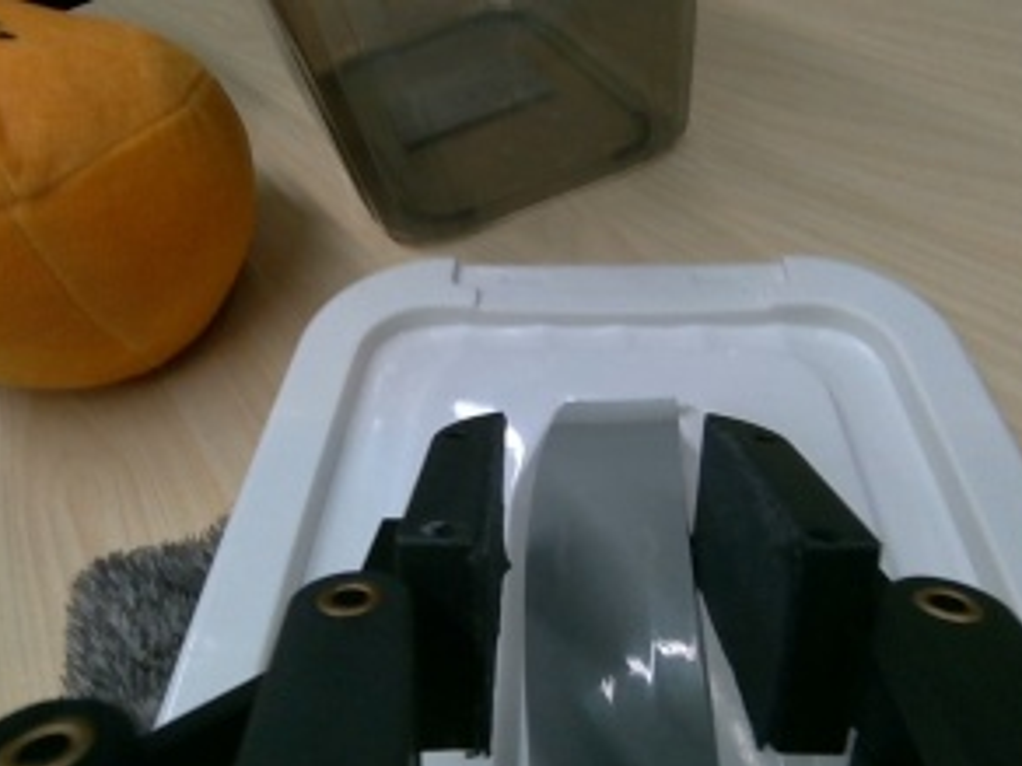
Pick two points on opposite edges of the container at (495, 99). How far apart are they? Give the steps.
True size ≈ 12.7 cm
Opposite edges: (327, 120), (684, 120)
Apparent size = 684 − 327 = 357 px
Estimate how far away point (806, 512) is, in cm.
7.5
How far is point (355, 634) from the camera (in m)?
0.063
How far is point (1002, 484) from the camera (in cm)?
16.1
